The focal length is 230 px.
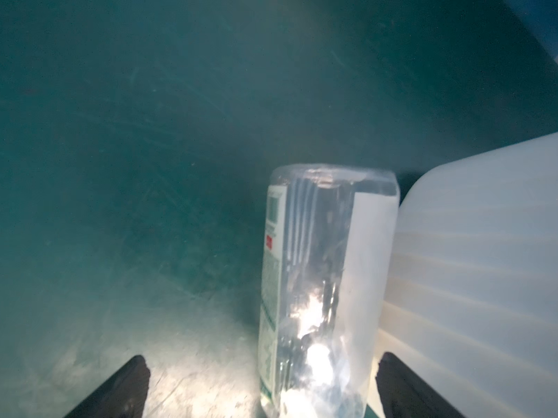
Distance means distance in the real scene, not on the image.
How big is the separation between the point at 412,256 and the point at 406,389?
105 mm

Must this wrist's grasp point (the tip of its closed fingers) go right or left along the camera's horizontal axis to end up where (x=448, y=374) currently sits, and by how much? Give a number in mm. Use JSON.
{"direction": "right", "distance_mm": 87}

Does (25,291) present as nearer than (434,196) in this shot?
Yes

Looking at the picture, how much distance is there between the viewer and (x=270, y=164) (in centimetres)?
16.9

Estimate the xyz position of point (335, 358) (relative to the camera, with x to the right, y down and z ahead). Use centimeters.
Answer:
(2.9, 7.3, 11.8)

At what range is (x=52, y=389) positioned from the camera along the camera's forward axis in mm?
119

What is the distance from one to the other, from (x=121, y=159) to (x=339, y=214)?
0.13 metres

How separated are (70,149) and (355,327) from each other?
18.3 centimetres

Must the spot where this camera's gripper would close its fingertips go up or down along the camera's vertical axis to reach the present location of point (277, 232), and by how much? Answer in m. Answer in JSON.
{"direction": "up", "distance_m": 0.048}

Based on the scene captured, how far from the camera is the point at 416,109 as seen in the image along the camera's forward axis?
216 mm

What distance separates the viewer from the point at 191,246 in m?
0.15

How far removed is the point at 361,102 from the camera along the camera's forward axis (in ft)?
0.65

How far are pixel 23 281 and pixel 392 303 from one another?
8.69 inches

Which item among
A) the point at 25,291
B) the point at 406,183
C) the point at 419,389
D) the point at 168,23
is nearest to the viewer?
the point at 419,389

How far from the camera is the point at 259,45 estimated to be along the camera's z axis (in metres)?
0.17

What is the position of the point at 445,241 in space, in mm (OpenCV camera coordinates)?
(99, 19, 148)

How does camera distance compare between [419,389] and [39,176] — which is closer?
[419,389]

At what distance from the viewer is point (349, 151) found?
192 mm

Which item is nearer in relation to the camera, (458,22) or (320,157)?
(320,157)

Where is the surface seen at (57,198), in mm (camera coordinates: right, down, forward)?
(-127, -6, 124)

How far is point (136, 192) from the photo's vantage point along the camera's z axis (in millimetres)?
138

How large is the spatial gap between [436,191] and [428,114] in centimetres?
7.7

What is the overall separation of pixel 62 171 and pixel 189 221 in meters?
0.07

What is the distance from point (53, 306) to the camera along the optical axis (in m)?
0.12

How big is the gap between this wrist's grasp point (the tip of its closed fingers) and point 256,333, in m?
0.08

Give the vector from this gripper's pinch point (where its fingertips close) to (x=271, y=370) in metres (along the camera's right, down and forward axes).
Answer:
(0.004, 0.019, 0.024)

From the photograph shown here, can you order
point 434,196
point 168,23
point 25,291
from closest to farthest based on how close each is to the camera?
1. point 25,291
2. point 168,23
3. point 434,196
